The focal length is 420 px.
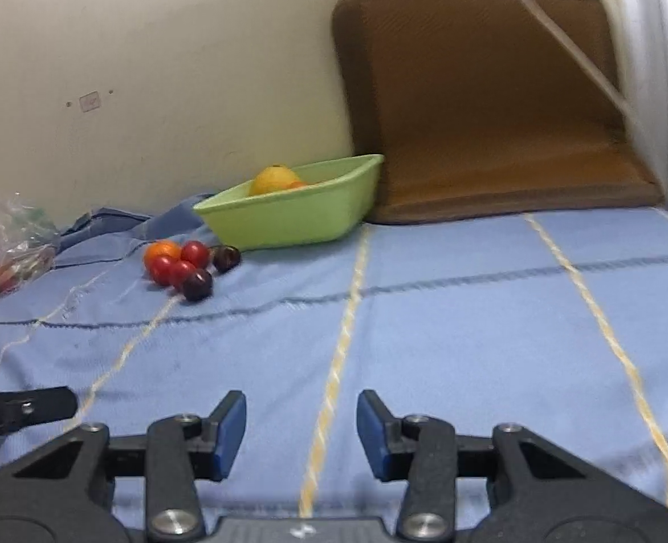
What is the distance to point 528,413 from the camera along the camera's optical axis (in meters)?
0.169

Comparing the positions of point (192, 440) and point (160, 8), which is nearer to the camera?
point (192, 440)

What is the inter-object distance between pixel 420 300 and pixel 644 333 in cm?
14.5

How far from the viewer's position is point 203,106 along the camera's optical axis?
0.501 m

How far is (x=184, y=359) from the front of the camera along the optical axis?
252 millimetres

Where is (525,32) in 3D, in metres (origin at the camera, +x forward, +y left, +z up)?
(0.410, -0.232, 0.286)

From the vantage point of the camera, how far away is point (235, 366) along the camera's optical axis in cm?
23.8

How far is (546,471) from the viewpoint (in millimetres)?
71

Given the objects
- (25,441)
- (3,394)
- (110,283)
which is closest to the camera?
(3,394)

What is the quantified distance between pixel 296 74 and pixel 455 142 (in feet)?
0.680

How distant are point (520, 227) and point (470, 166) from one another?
154 millimetres

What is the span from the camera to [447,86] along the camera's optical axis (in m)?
0.450

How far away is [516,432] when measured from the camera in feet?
0.274

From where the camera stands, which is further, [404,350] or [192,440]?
[404,350]

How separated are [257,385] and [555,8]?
52.4 centimetres

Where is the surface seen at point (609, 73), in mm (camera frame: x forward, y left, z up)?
(425, -363, 264)

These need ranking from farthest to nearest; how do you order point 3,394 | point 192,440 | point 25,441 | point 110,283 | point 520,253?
point 110,283
point 520,253
point 25,441
point 3,394
point 192,440

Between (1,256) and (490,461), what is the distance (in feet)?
2.100

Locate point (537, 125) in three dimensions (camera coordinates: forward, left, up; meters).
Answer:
(0.461, -0.253, 0.183)

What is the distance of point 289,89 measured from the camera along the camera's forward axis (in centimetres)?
48.8

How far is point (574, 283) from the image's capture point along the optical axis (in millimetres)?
251

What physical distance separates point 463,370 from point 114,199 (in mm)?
553

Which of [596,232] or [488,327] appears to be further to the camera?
[596,232]
